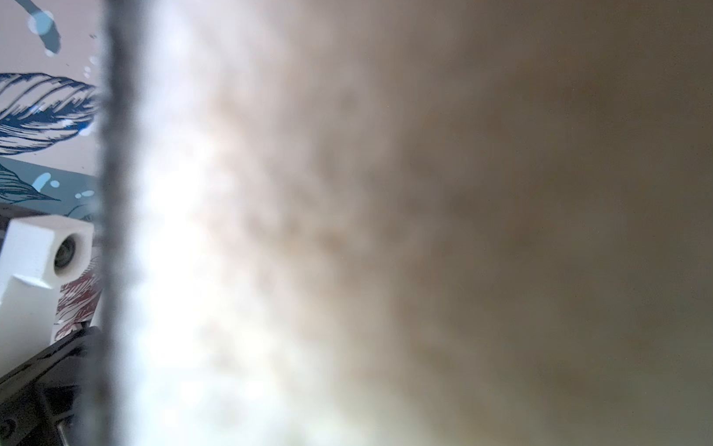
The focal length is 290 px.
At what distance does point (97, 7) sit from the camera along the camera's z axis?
1.159ft

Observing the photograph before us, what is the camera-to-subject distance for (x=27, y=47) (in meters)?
0.32

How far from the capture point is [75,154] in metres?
0.40

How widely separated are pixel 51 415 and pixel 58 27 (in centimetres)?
43.7

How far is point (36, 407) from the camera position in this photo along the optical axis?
0.11 m

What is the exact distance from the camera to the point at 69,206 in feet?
1.36

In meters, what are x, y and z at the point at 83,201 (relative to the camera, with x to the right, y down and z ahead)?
(-0.427, -0.031, 0.424)

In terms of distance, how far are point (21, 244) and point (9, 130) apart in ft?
1.29

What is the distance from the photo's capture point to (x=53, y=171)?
38.6cm

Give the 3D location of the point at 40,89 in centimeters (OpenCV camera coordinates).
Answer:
(-40.2, -15.8, 34.6)

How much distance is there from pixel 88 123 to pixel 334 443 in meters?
0.54

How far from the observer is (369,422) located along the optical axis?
0.04m

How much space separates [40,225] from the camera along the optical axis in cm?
11.6

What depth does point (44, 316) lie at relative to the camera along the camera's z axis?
0.434 feet

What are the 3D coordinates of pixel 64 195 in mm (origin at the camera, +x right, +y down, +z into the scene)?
(-438, -39, 405)
